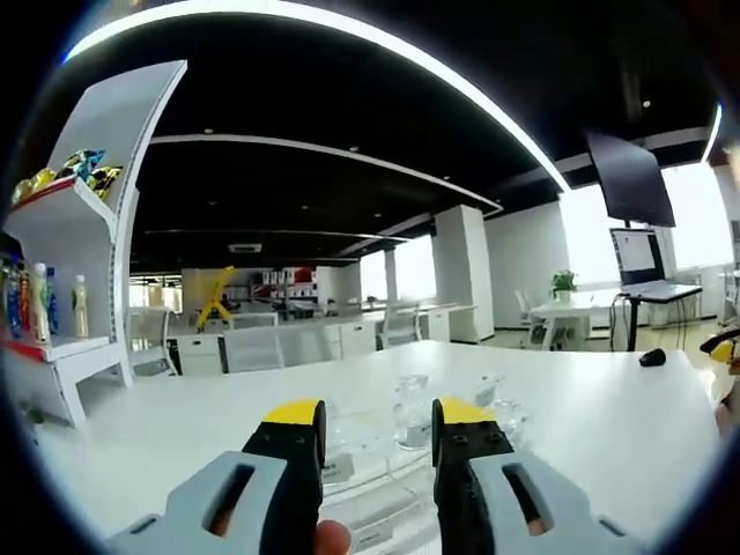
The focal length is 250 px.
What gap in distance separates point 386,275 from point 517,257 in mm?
3057

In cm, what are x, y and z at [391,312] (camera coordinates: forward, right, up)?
(266.0, 14.6, -33.9)

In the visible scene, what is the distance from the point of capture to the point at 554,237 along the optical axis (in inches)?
154.67

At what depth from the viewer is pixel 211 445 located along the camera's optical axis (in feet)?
0.932

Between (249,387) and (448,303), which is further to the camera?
(448,303)

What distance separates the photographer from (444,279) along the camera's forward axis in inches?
183.32

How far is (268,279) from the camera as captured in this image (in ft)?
17.395

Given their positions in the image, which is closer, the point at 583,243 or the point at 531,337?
the point at 531,337

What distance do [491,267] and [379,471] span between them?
18.569 ft

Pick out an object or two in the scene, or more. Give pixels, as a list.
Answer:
- rack [383, 475]
- upright clear bottle [411, 414]

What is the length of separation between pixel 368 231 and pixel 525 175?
144.42 inches

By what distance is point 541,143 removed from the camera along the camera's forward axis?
2497 millimetres

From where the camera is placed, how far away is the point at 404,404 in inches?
9.86

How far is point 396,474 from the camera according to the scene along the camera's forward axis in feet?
0.612

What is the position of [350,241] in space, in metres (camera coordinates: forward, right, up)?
(5.536, -0.622, 0.930)

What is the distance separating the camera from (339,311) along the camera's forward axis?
178.31 inches

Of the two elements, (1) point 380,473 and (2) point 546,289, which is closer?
(1) point 380,473

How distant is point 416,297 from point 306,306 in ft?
8.343
